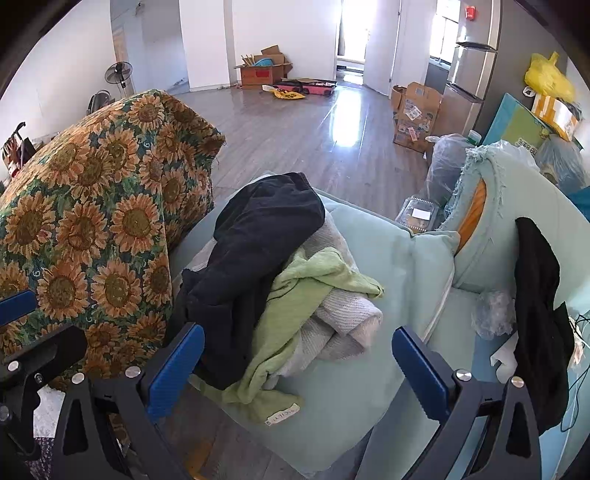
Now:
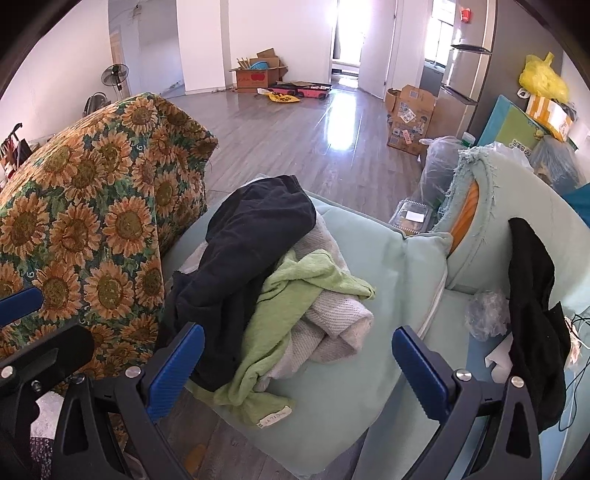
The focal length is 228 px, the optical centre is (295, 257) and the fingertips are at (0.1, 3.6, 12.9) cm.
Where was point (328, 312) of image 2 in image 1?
[338, 310]
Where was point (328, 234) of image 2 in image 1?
[336, 232]
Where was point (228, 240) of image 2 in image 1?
[237, 237]
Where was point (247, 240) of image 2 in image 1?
[257, 238]
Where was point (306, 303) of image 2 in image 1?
[316, 301]
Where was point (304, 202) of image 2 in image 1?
[313, 200]
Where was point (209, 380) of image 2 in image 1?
[219, 378]
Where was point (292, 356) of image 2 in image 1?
[301, 354]
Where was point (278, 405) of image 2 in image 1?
[287, 402]
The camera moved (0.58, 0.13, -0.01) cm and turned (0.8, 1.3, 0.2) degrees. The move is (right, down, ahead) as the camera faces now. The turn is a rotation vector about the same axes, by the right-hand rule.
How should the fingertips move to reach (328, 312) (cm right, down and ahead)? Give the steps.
In image 1: (338, 310)
Lens distortion: small
Corrected for the turn = (338, 310) rotated by (-0.8, -1.3, -0.2) degrees = (333, 313)
Disparity in x = 333 - 328 = 5 px, too small to triangulate
Depth ≈ 25.0 cm
Right of the camera ≈ 3.7 cm
Down from the camera ≈ 6.2 cm
From the fingertips = (right, down, depth) - fingertips = (3.7, 6.2, 25.0) - (0.1, 3.6, 12.9) = (3.6, 2.6, 12.1) cm
Is that point where the fingertips would close? no
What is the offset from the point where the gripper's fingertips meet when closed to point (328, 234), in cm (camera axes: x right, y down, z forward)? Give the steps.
In image 1: (336, 232)
Lens distortion: small
Corrected for the turn = (336, 232) rotated by (-0.8, -1.3, -0.2) degrees = (331, 235)
Disparity in x = 331 - 328 = 3 px, too small to triangulate
Depth ≈ 33.9 cm
Right of the camera = (x - centre x) · depth / focal length = (328 - 295) · 33.9 / 228 = 4.9 cm
Down from the camera = (y - centre y) · depth / focal length = (234 - 257) · 33.9 / 228 = -3.4 cm
From the fingertips = (right, down, depth) - fingertips = (4.9, -3.4, 33.9) - (0.1, 3.6, 12.9) = (4.8, -7.0, 21.0) cm
Is that point where the fingertips would close? no
